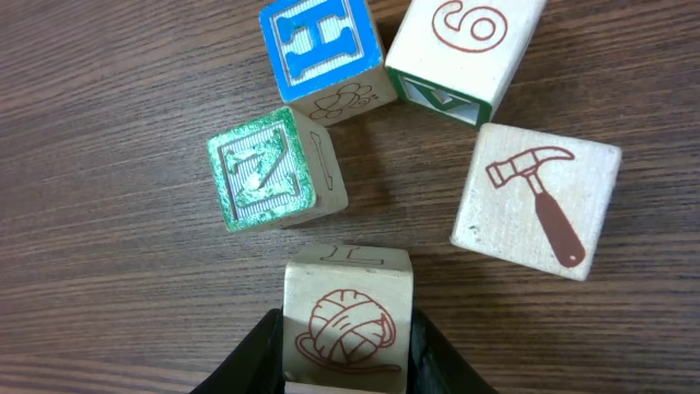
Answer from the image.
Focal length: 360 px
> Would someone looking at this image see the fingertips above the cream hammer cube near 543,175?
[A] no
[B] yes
A
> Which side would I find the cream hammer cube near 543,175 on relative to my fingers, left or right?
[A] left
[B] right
B
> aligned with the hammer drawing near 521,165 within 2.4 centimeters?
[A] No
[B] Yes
A
